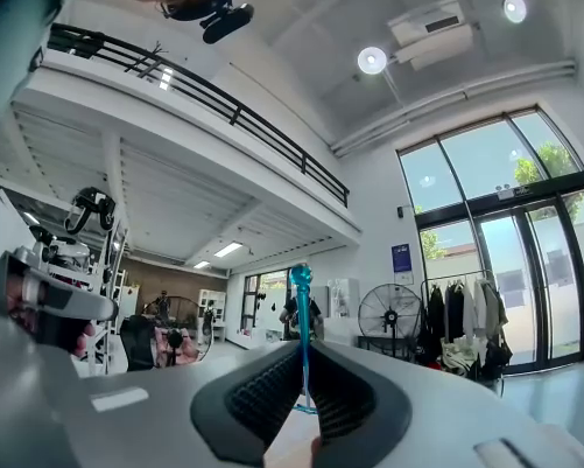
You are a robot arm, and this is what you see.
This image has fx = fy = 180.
Prompt: Is point <454, 152> nearer the camera than point <360, 169> is? Answer in JSON.
Response: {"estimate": true}

Prompt: how much farther is point <196, 223> compared to point <288, 149>
Measure in metres. Answer in JSON.
Response: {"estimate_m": 0.63}

Prompt: camera to point <415, 112> distance pls
Measure in metres. Answer in JSON.
Response: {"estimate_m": 2.65}

Prompt: Find the distance between point <301, 202> and the camera. Measure in metres. Answer in JSON.
Response: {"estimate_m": 2.25}

